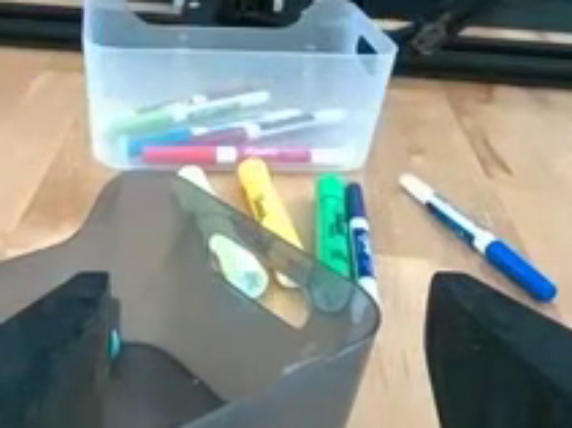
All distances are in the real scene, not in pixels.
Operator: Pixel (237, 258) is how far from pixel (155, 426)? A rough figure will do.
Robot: about 0.07 m
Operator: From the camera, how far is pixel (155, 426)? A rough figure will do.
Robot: about 0.35 m
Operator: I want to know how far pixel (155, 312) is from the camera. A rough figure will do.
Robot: about 0.38 m
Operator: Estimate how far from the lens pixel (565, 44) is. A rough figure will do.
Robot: about 0.77 m
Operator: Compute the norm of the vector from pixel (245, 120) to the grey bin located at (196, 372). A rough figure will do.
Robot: about 0.21 m
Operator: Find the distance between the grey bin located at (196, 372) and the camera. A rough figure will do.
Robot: about 0.37 m
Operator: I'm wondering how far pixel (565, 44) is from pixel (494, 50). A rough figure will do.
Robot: about 0.06 m
